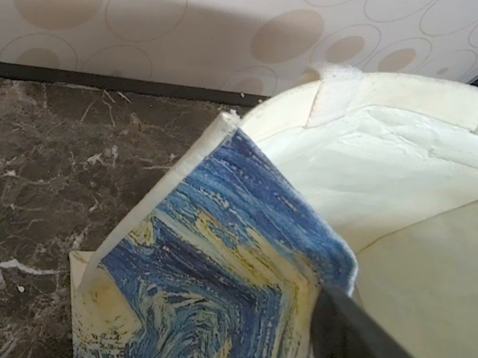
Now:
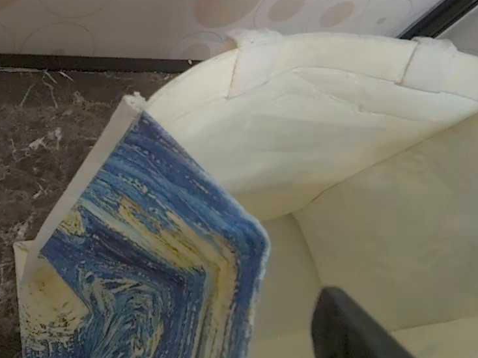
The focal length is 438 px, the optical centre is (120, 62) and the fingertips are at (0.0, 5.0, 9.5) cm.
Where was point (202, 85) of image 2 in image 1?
[284, 112]
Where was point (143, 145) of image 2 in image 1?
[232, 160]
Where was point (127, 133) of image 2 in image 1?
[218, 148]
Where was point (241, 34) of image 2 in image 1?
[324, 67]
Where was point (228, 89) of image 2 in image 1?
[306, 119]
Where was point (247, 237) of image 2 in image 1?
[332, 257]
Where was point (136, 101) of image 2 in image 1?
[232, 118]
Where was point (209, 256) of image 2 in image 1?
[287, 275]
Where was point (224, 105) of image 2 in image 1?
[300, 134]
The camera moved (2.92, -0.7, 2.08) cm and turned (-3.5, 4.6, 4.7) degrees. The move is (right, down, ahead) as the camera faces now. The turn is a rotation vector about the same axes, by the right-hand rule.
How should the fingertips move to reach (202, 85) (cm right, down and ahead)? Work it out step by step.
In image 1: (284, 112)
Lens distortion: small
Without the rotation = (284, 112) rotated by (3.5, -4.6, -4.7) degrees = (247, 72)
Disparity in x = 247 - 202 = 45 px
Pixels from centre = 247 - 120 = 127 px
Depth = (focal length · move right - pixels from centre · move ahead) / disparity = (438 · 2.92 - 127 · 2.08) / 45 = (1278.96 - 264.16) / 45 = 1014.8 / 45 = 22.6 cm
Right of the camera = (x - centre x) · depth / focal length = (202 - 120) · 22.6 / 438 = 4.2 cm
Down from the camera = (y - centre y) · depth / focal length = (85 - 62) · 22.6 / 438 = 1.2 cm
From the fingertips = (right, down, depth) - fingertips = (4.2, 1.2, 22.6) - (0.0, 5.0, 9.5) = (4.2, -3.8, 13.1) cm
Between the fingers? no
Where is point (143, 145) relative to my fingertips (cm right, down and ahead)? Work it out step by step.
In image 1: (232, 160)
Lens distortion: small
Without the rotation = (232, 160) rotated by (3.5, -4.6, -4.7) degrees = (201, 123)
Disparity in x = 201 - 143 = 58 px
Pixels from centre = 201 - 120 = 81 px
Depth = (focal length · move right - pixels from centre · move ahead) / disparity = (438 · 2.92 - 81 · 2.08) / 58 = (1278.96 - 168.48) / 58 = 1110.48 / 58 = 19.1 cm
Right of the camera ≈ 1.0 cm
Down from the camera ≈ 3.4 cm
From the fingertips = (right, down, depth) - fingertips = (1.0, 3.4, 19.1) - (0.0, 5.0, 9.5) = (1.0, -1.6, 9.6) cm
Between the fingers? no
